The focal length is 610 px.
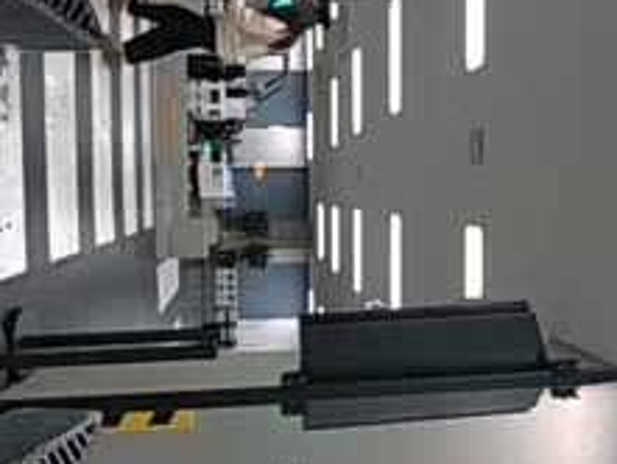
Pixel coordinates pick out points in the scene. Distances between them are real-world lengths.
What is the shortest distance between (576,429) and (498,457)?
349 mm

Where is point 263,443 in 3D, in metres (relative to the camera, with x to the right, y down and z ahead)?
(-0.173, 0.825, 2.370)

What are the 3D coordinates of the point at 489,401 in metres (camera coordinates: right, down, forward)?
(0.522, 0.486, 1.721)

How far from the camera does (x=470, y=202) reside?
14.686 feet

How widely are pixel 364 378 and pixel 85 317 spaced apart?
2.56 meters

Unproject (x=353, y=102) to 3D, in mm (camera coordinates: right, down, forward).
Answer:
(648, -1868, 8663)

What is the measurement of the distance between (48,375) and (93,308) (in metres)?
1.41

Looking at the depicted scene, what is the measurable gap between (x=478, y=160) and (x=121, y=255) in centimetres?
284.3

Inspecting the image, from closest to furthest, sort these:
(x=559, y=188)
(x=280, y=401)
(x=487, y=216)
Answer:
(x=280, y=401) → (x=559, y=188) → (x=487, y=216)

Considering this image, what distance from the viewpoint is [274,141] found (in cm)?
1050.2

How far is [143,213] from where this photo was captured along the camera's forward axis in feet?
18.94

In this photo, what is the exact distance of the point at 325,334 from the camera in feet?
5.64

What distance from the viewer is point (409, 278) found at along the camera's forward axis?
6.17 metres

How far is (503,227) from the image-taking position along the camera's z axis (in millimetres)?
3936

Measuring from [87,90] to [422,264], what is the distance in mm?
3308

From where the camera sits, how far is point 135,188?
17.677 ft

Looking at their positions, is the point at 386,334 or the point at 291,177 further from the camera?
the point at 291,177

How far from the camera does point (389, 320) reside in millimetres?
1760

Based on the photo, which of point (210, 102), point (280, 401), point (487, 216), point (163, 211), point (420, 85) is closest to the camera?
point (280, 401)

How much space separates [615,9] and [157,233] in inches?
200.87

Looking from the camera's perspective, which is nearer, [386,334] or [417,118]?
[386,334]

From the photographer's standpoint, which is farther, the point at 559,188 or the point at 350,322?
the point at 559,188

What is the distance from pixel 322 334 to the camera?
1.72 meters
